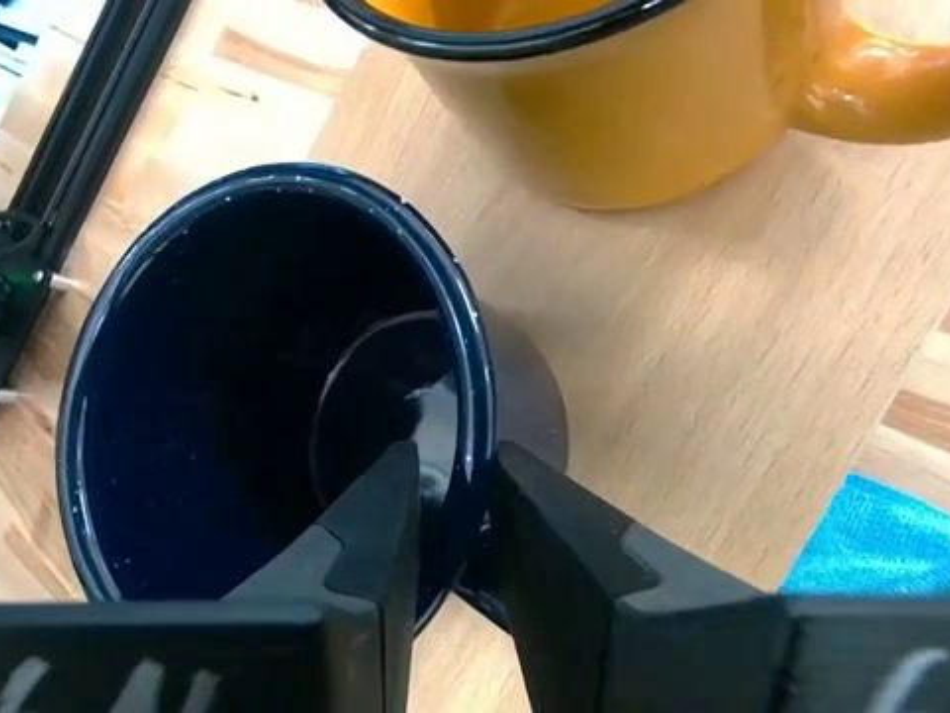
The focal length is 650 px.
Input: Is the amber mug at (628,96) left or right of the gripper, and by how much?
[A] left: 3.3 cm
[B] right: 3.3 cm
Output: B
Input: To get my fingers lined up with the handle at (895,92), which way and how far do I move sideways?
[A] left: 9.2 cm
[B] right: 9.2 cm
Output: B
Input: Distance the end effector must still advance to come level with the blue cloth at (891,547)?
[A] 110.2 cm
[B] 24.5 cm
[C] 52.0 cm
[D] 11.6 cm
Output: D
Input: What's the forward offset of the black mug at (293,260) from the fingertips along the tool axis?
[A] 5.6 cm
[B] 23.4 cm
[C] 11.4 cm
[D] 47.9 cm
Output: A
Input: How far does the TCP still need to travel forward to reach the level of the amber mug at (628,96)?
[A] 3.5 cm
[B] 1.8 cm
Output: A
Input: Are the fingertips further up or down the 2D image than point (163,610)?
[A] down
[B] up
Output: B
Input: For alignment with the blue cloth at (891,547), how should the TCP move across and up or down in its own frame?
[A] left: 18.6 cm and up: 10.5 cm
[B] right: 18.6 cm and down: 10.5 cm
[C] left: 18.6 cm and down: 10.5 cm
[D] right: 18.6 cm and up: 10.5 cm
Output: B
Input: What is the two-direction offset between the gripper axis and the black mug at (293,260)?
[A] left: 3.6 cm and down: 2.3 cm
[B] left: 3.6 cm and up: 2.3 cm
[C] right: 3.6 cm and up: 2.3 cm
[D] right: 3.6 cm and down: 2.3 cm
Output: B
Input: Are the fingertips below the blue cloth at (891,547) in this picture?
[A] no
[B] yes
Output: A
